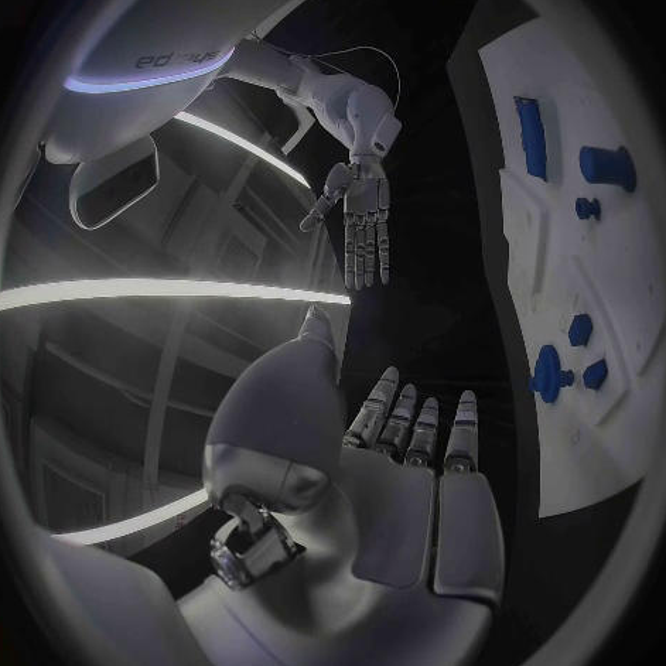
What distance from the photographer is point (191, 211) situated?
2.043 meters

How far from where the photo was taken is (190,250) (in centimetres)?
208.3

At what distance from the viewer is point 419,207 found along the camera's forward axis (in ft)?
3.670

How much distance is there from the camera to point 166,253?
185.6 centimetres

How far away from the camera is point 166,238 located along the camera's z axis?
1.834m

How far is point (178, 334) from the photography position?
1831mm

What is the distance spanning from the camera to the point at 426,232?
1.155 metres

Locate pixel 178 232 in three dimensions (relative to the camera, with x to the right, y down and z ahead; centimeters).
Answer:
(-202.2, -106.3, 195.3)

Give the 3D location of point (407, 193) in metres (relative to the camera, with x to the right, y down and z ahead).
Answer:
(0.505, -0.759, 1.131)

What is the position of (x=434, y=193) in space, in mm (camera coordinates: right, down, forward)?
(633, -701, 997)

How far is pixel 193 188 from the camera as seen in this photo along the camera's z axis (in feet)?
6.580

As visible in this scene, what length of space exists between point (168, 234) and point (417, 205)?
2799 millimetres

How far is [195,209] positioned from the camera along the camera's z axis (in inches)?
81.81
